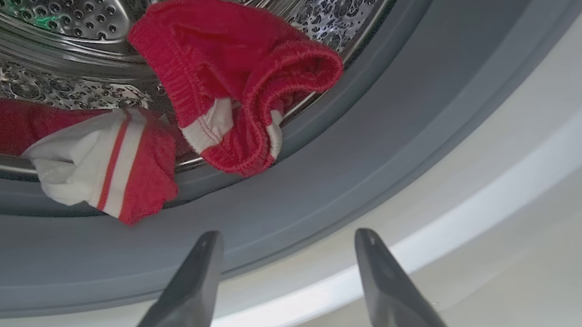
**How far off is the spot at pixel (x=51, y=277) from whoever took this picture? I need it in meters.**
Roughly 0.133 m

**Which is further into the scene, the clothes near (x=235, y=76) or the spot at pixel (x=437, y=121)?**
The clothes near (x=235, y=76)

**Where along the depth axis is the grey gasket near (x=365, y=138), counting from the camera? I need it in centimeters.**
Roughly 13.2 cm

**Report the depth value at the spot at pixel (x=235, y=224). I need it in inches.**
Roughly 5.9 in

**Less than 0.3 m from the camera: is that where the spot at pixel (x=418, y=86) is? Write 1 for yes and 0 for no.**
1

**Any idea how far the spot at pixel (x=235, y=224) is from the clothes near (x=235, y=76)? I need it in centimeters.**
Roughly 6.4 cm

